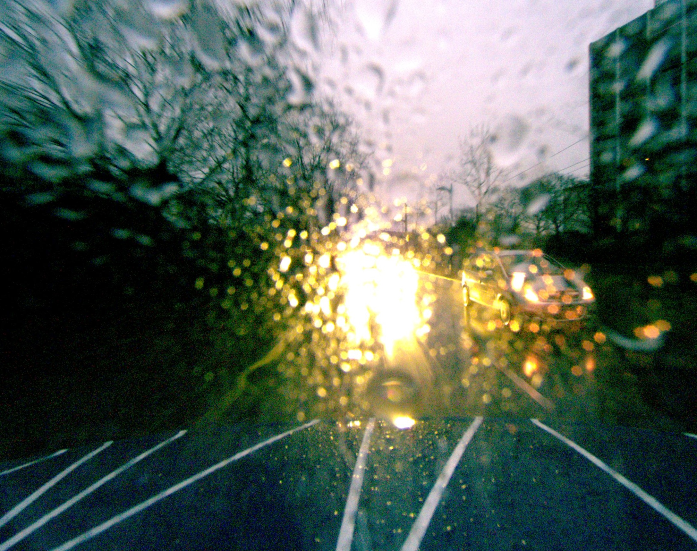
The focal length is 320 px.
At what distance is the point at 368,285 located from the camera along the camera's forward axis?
1506cm

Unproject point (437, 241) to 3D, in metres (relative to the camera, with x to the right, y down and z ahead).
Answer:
(7.69, -2.94, 26.40)

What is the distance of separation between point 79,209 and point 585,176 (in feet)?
162

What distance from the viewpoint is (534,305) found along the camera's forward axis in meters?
6.40

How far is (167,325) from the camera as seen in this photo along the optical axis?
5.94 meters

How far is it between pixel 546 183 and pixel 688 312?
22.2 meters

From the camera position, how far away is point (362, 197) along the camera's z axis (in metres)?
43.9

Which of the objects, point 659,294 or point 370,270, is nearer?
point 659,294

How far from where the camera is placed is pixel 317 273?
21630 mm

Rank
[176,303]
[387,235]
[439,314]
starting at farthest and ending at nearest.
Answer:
[387,235]
[439,314]
[176,303]

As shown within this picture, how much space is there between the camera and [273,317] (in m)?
8.11

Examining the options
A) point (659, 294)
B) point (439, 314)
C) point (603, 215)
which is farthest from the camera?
point (603, 215)

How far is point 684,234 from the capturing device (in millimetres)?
26710

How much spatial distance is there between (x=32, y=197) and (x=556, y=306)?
11.2m

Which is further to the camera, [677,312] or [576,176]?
[576,176]

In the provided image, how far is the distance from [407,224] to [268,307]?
34.6 metres

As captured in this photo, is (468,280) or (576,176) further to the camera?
(576,176)

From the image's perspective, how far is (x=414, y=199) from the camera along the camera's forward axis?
3617 cm

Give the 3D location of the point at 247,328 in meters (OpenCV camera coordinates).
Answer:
(-2.04, 1.06, 6.71)

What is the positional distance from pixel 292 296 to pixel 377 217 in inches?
1238

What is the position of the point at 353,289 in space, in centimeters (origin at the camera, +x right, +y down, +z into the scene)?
(26, 66, 1522)

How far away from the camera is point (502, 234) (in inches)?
2507

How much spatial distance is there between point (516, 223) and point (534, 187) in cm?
2865
